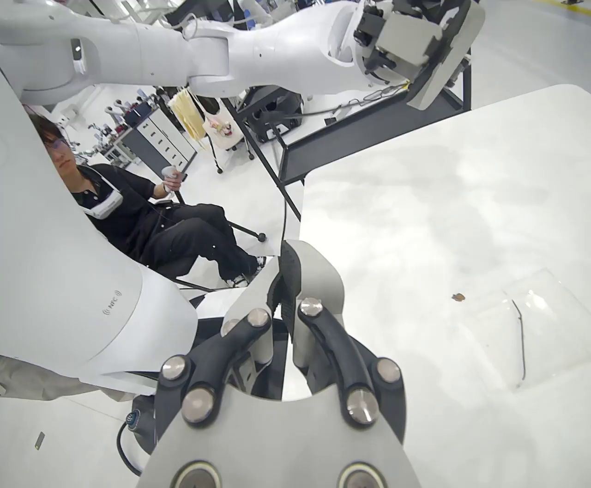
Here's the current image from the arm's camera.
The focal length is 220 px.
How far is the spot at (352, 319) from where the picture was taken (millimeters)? Estimated at 325 millimeters.
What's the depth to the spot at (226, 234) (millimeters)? The camera is 916 millimeters from the spot at (226, 234).
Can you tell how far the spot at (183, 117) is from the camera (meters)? That's 1.498 meters.
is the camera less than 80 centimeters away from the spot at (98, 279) yes
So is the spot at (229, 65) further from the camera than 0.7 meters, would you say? no
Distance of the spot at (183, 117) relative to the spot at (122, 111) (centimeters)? Looks like 177.4 centimeters.
